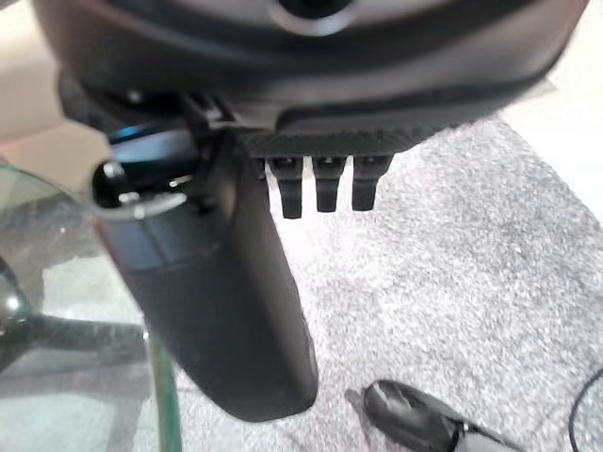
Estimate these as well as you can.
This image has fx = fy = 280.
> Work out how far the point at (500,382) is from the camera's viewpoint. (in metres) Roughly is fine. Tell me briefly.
0.37 meters from the camera.
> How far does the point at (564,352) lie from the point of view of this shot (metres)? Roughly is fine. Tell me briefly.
Estimated at 0.36 meters.
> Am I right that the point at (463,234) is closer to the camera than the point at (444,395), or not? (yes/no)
No
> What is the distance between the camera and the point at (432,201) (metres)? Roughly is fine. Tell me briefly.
The point at (432,201) sits about 0.50 meters away.
